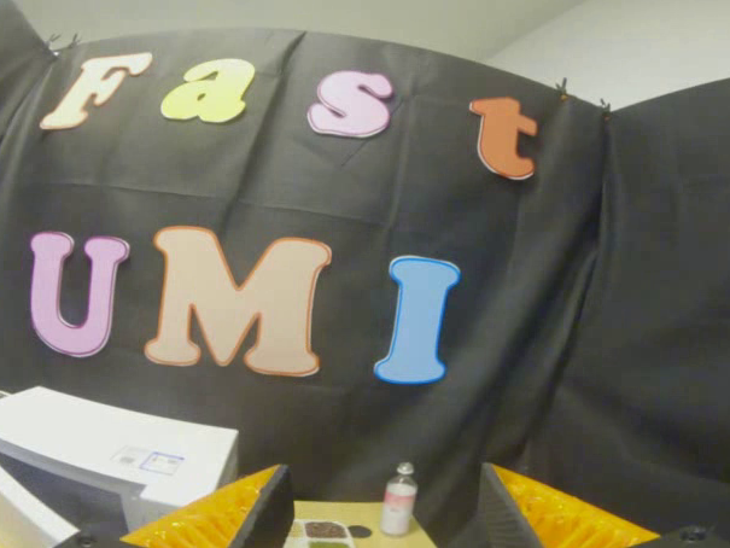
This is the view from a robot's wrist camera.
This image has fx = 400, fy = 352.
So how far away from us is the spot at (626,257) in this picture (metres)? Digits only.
0.809

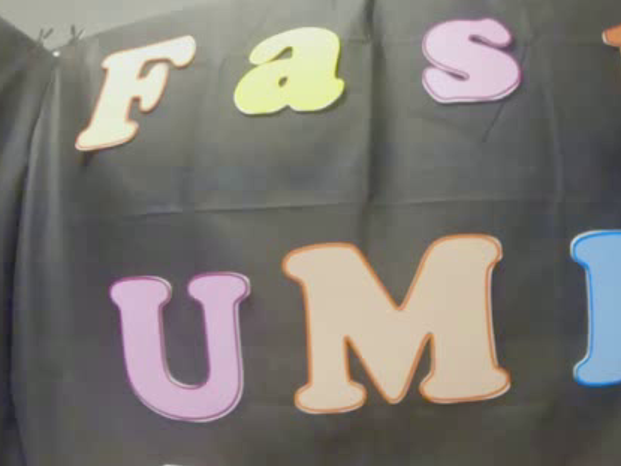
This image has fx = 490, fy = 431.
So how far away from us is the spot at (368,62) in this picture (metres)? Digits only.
0.895

